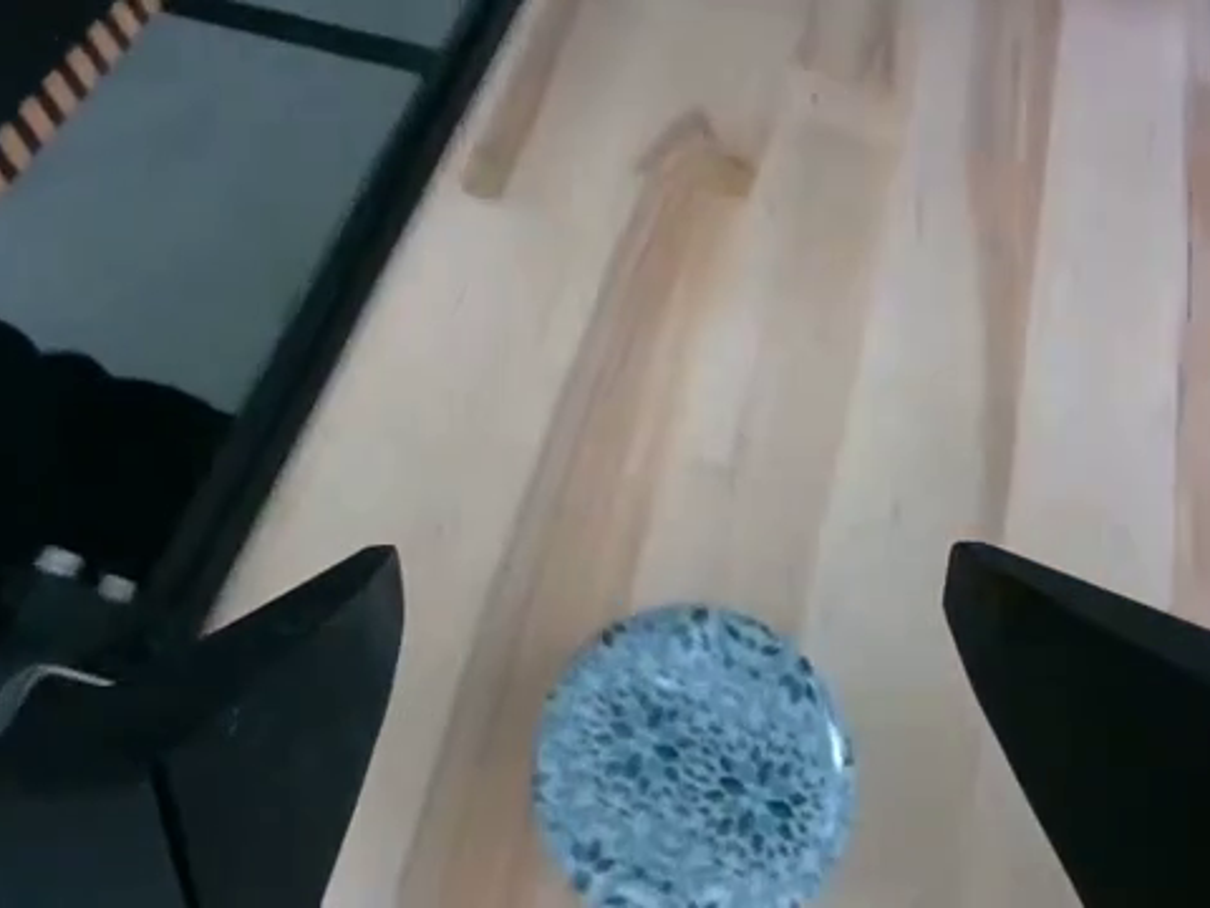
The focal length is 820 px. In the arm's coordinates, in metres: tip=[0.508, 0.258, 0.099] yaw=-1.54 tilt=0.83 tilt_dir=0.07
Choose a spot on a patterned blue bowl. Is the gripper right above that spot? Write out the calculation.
Patterned blue bowl: pixel (691, 778)
Where the gripper would land: (686, 673)
Gap right in the picture ~ 0.000 m
Gap up in the picture ~ -0.019 m
Picture right, in the arm's axes = (cos(yaw), sin(yaw)) = (cos(-1.54), sin(-1.54)) = (0.031, -1.000)
Picture up, in the arm's axes = (-sin(yaw), cos(yaw)) = (1.000, 0.031)
Move = gap right * picture right + gap up * picture up = 0.000 * (0.031, -1.000) + (-0.019) * (1.000, 0.031) = (-0.019, -0.001) m
Target = tip + move = (0.508, 0.258) + (-0.019, -0.001) = (0.489, 0.257) m
Length of the move = sqrt((-0.019)**2 + (-0.001)**2) = 0.019 m
Lined up (within 0.02 m)? 0.019 < 0.02, so yes
